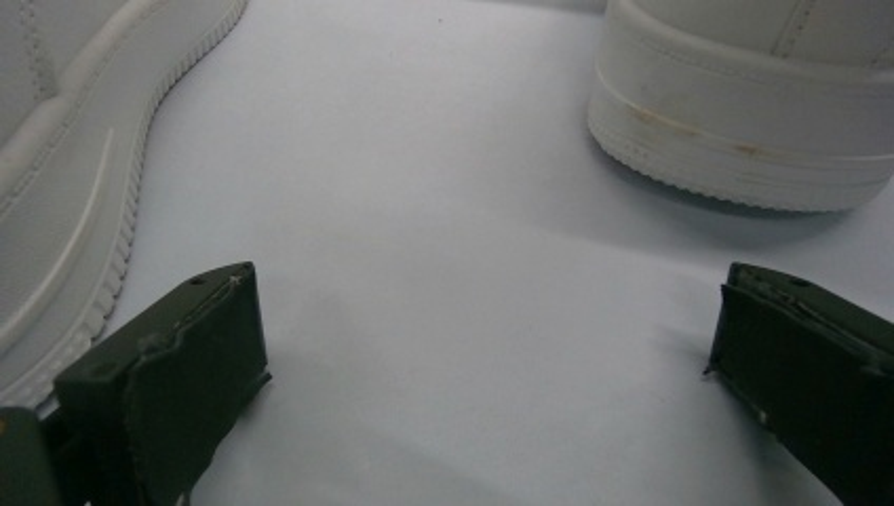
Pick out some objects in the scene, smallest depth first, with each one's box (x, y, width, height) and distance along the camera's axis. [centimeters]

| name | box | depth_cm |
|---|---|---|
| white shoe | [588, 0, 306, 211] | 10.0 |
| white shoe | [0, 0, 247, 407] | 10.6 |

